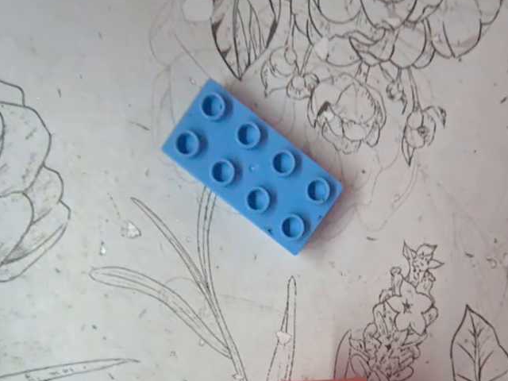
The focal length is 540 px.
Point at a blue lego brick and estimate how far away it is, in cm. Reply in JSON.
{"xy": [225, 145], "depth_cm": 20.1}
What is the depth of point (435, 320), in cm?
23.0
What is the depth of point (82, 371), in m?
0.224
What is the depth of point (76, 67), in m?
0.214
